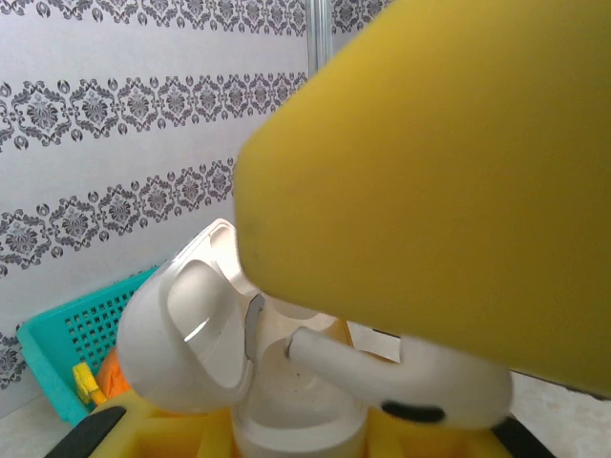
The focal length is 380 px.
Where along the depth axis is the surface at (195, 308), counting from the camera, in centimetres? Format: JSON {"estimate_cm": 6.2}
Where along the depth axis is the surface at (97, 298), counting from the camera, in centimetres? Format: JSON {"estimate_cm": 49.6}
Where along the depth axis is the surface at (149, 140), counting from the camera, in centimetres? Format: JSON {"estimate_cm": 53.3}
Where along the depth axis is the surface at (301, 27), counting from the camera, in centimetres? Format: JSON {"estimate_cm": 72.7}
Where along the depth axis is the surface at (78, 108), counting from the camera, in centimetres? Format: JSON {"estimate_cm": 45.5}
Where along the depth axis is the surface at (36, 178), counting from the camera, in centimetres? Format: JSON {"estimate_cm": 43.3}
